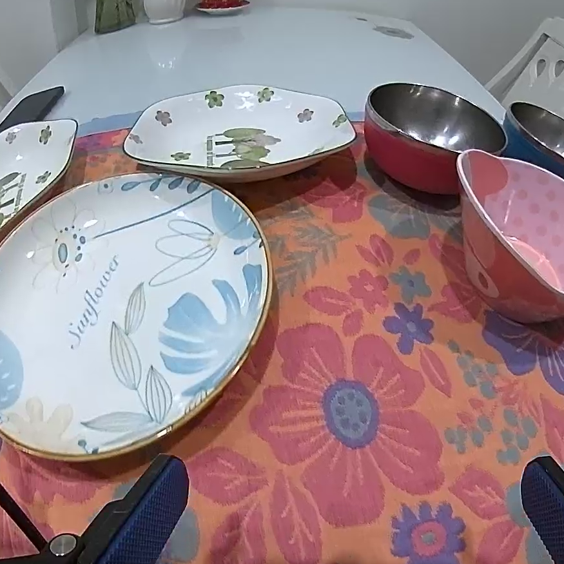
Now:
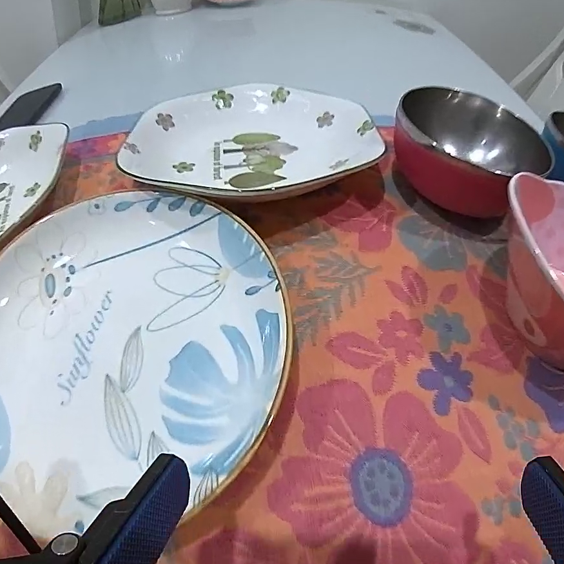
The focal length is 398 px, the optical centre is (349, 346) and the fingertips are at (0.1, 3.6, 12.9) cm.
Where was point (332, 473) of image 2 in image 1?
[307, 400]
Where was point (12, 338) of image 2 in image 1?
[27, 296]
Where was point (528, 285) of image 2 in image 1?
[478, 244]
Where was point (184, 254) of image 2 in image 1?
[182, 224]
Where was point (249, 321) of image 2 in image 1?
[237, 275]
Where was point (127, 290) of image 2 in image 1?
[131, 254]
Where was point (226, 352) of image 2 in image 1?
[217, 301]
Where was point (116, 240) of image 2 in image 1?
[122, 214]
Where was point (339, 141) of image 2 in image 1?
[316, 132]
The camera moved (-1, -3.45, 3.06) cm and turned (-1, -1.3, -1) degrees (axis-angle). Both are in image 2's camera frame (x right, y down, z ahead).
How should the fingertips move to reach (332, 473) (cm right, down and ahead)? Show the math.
Same point in image 1: (307, 400)
Lens distortion: small
Without the rotation = (307, 400) rotated by (1, 1.3, 1) degrees = (315, 392)
Shift in y = 392 - 473 = -81 px
Pixels from centre = 392 - 346 = 46 px
Depth = (focal length * move down - pixels from centre * move ahead) / shift = (398 * (-3.45) - 46 * 3.06) / (-81) = (-1373.1 - 140.76) / (-81) = -1513.86 / (-81) = 18.7 cm
Right of the camera ~ -0.8 cm
Down from the camera ~ 6.2 cm
Offset = (right, down, depth) - fingertips = (-0.8, 6.2, 18.7) - (0.1, 3.6, 12.9) = (-0.9, 2.6, 5.8) cm
Between the fingers? no
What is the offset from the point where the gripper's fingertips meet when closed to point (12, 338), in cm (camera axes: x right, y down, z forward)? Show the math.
Same point in image 1: (27, 296)
Lens distortion: too large to triangulate
Estimated depth ~ 16.7 cm
Right of the camera ~ -19.4 cm
Down from the camera ~ -0.4 cm
Offset = (right, down, depth) - fingertips = (-19.4, -0.4, 16.7) - (0.1, 3.6, 12.9) = (-19.5, -4.0, 3.8) cm
Between the fingers? no
